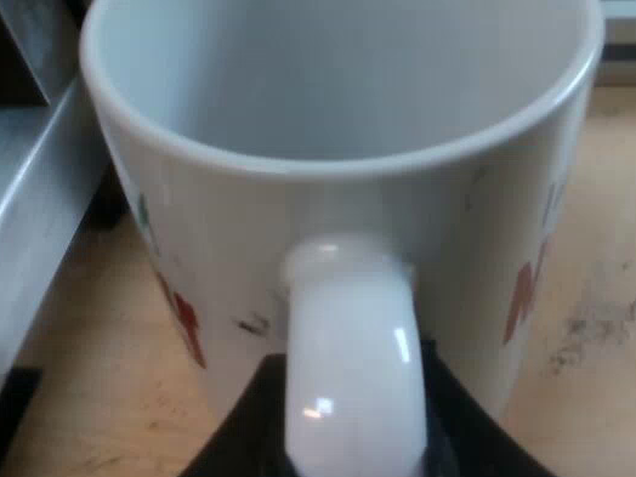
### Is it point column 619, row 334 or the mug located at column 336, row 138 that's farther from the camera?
Point column 619, row 334

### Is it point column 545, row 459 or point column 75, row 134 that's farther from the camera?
Point column 75, row 134

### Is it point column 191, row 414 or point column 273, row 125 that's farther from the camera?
Point column 191, row 414

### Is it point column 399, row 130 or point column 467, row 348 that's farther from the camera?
Point column 399, row 130

